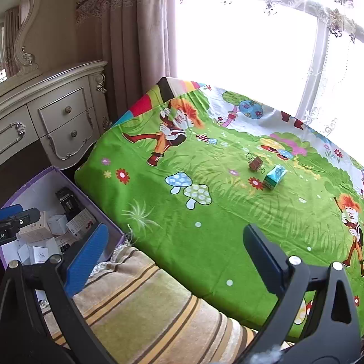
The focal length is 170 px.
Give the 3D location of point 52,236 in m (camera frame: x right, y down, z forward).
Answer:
(-0.323, 0.142, 0.326)

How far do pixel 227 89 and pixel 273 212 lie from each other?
0.576 m

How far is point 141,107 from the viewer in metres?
0.408

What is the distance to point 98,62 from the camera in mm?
499

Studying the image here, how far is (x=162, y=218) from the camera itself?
290 mm

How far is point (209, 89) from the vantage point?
2.009 feet

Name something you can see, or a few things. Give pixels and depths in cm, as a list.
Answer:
- small brown box (255, 163): 38.5 cm
- striped towel (145, 302): 13.9 cm
- teal box (275, 177): 34.4 cm

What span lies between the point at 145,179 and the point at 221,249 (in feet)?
0.654

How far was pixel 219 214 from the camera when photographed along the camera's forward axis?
0.992 feet

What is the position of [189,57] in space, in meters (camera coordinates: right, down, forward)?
(0.042, -0.566, 0.635)

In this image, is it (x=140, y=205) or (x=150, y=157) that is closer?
(x=140, y=205)

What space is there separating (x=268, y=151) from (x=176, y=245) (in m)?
0.384

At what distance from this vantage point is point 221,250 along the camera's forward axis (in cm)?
25.7

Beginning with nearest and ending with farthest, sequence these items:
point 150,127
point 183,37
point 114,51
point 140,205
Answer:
point 140,205
point 150,127
point 114,51
point 183,37

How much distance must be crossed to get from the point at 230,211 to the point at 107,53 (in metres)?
0.737

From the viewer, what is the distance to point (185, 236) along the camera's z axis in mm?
270

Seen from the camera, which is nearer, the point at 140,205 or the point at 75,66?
the point at 140,205

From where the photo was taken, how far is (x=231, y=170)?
387mm
